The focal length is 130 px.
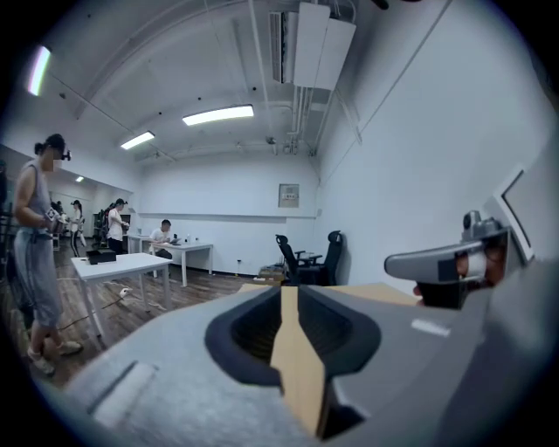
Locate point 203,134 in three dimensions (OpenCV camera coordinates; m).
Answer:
(-1.886, -1.964, 2.398)

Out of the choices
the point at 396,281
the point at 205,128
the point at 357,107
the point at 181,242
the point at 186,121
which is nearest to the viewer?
the point at 396,281

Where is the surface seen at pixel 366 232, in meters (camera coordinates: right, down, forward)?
(0.727, 0.105, 1.091)

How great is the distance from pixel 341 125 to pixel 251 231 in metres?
2.604

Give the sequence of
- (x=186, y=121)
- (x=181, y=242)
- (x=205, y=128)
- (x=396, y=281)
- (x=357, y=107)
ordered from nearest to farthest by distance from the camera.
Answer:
(x=396, y=281), (x=357, y=107), (x=186, y=121), (x=205, y=128), (x=181, y=242)

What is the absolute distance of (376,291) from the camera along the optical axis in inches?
26.07

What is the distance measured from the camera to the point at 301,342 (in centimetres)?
32.8

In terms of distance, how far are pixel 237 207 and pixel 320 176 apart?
1.961 meters

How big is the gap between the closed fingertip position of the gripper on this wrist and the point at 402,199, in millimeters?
941

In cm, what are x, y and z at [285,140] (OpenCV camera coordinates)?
(-2.1, -170.8, 252.8)

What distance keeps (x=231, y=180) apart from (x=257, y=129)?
126.2 centimetres

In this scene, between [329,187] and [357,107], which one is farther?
[329,187]

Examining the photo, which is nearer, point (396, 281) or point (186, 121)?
point (396, 281)

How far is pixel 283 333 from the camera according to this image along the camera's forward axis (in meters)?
0.377

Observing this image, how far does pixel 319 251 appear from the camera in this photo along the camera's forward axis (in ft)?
8.311

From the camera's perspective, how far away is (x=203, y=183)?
2.902m

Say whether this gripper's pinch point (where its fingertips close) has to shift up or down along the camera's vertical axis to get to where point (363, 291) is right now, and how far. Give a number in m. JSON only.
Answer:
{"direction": "down", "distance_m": 0.374}

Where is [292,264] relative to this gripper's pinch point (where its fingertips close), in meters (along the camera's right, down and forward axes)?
(0.087, 0.635, 1.901)

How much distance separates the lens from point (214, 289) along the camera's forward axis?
81.04 inches

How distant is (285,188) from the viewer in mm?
2875

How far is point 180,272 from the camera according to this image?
8.070 ft

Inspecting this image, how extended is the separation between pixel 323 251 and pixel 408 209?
5.820 ft

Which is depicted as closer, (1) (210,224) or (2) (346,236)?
(2) (346,236)

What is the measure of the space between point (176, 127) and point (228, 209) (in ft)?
7.281

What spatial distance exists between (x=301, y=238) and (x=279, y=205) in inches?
34.18

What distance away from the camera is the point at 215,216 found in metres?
2.934

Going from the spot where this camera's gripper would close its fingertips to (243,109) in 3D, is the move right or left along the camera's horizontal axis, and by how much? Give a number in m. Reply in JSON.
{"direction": "left", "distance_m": 0.607}
